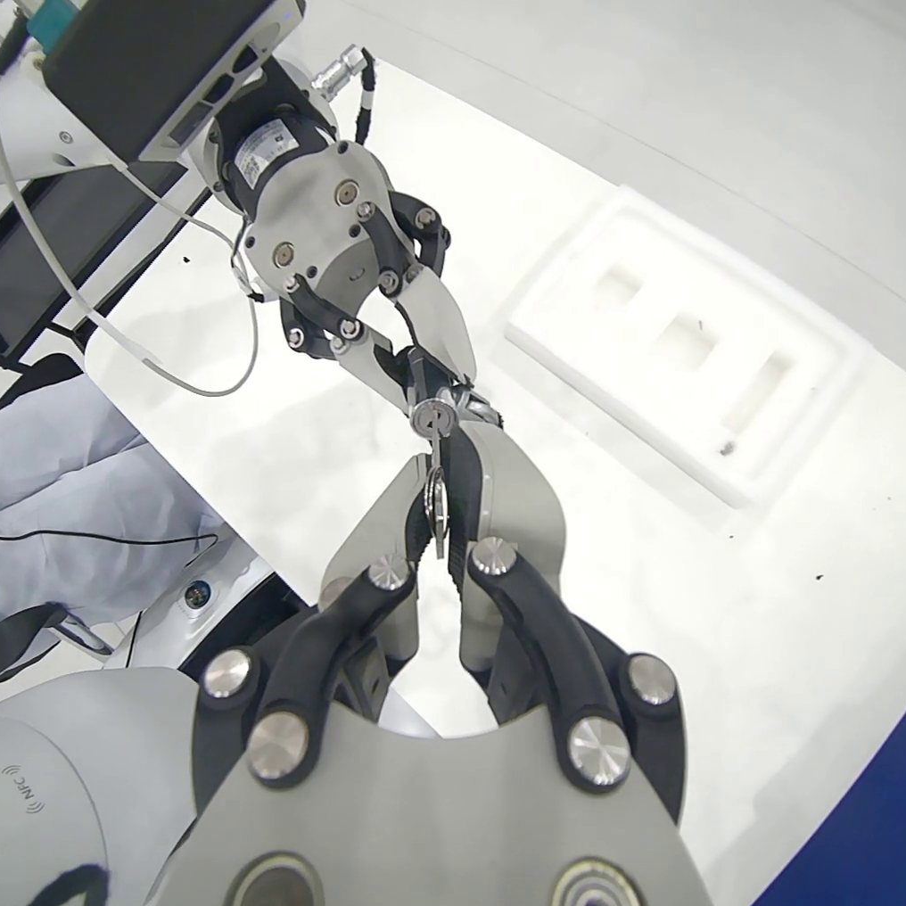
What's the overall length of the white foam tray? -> close to 12.8 inches
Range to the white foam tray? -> 16.6 inches, roughly.
